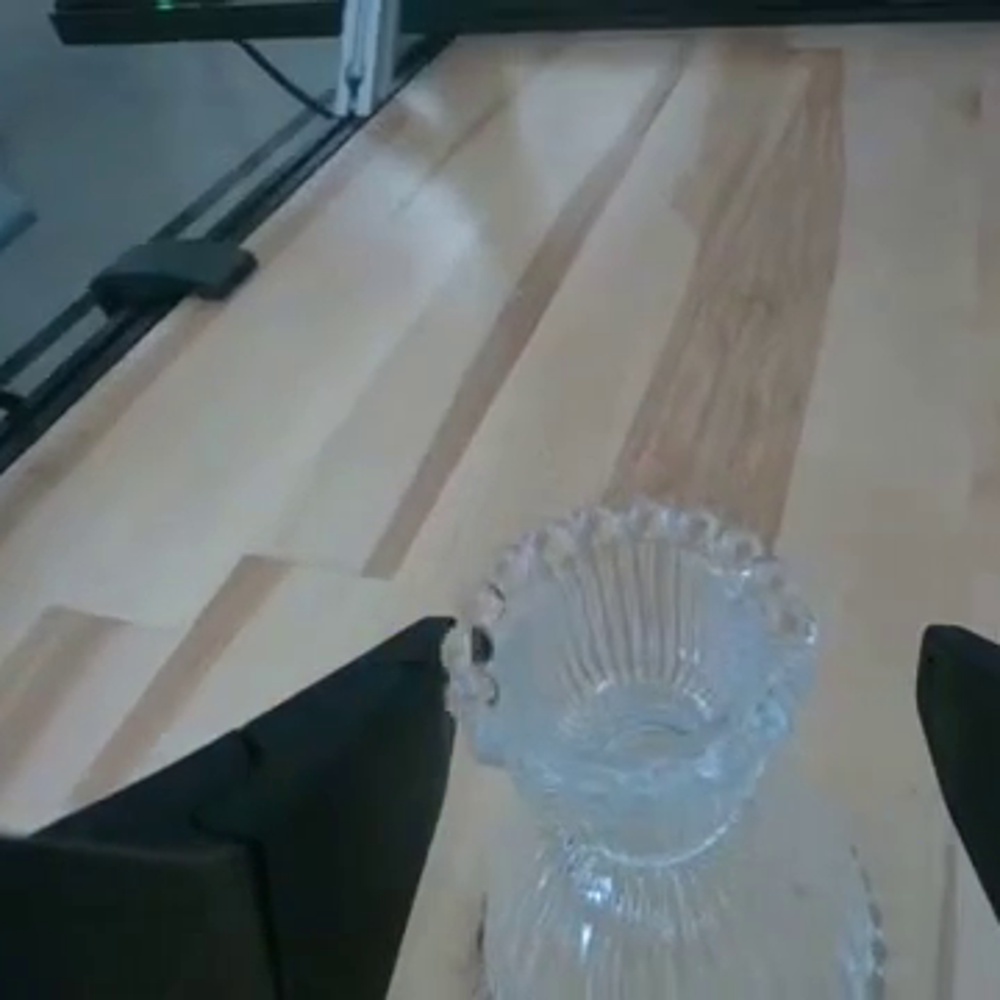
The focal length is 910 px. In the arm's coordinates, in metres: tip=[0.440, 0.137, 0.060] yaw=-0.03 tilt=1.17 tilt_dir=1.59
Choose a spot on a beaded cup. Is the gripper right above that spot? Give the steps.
Beaded cup: at (634, 654)
Spot straight below the gripper: (694, 656)
Gap right in the image ≈ -0.007 m
Gap up in the image ≈ 0.002 m
Image right, in the arm's axes = (cos(yaw), sin(yaw)) = (cos(-0.03), sin(-0.03)) = (1.000, -0.030)
Image up, in the arm's axes = (-sin(yaw), cos(yaw)) = (0.030, 1.000)
Move = gap right × image right + gap up × image up = -0.007 × (1.000, -0.030) + 0.002 × (0.030, 1.000) = (-0.007, 0.002) m
Goal = tip + move = (0.440, 0.137) + (-0.007, 0.002) = (0.433, 0.139) m
Distance to move = √((-0.007)² + 0.002²) = 0.007 m
Lined up (within 0.02 m)? 0.007 < 0.02, so yes
